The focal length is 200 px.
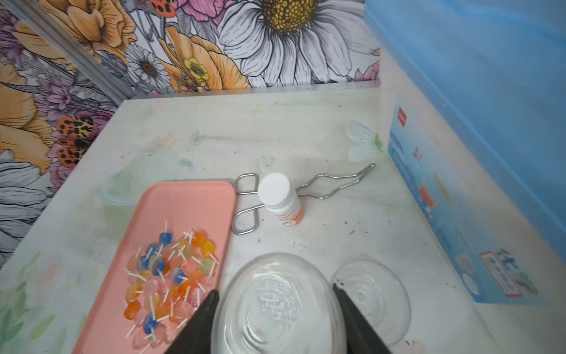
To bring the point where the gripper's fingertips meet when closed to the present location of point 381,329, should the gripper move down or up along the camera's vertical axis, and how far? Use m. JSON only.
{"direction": "down", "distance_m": 0.097}

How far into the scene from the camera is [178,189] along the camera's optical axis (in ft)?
1.330

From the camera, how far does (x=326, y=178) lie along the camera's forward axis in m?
0.318

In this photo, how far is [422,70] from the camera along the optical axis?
0.132 metres

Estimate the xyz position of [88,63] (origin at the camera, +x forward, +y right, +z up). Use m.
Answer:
(0.587, -0.562, 0.337)

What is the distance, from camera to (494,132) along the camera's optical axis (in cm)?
9.8

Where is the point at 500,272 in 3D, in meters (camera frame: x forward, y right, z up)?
(0.146, 0.164, -0.060)

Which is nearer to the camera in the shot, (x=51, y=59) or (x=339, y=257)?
(x=339, y=257)

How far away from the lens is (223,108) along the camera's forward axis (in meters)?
0.490

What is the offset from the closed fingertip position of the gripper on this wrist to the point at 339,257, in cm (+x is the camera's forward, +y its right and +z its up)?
(16.6, 8.1, -3.9)

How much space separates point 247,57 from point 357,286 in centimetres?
46.8

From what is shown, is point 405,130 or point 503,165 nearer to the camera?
point 503,165

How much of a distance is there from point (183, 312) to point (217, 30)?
19.38 inches

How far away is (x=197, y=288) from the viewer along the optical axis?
29.6 centimetres

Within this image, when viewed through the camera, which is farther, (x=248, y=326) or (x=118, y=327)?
(x=118, y=327)

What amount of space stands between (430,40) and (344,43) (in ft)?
0.918

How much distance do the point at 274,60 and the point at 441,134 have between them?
379mm

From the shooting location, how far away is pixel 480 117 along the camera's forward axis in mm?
103

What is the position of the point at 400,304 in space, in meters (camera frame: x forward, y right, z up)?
(0.221, 0.137, -0.125)

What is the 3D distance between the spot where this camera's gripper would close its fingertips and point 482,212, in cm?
15.7

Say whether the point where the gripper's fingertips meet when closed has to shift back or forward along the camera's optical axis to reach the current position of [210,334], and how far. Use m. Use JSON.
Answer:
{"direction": "back", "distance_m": 0.020}

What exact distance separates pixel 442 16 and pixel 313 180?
217 mm

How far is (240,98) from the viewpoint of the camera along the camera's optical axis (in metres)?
0.485

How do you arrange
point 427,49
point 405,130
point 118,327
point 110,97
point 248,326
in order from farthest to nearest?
point 110,97, point 118,327, point 405,130, point 427,49, point 248,326

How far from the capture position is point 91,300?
356 millimetres

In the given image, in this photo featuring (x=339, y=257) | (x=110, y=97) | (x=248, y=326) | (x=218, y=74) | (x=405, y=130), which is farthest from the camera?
(x=110, y=97)

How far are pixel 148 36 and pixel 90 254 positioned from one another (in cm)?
47.8
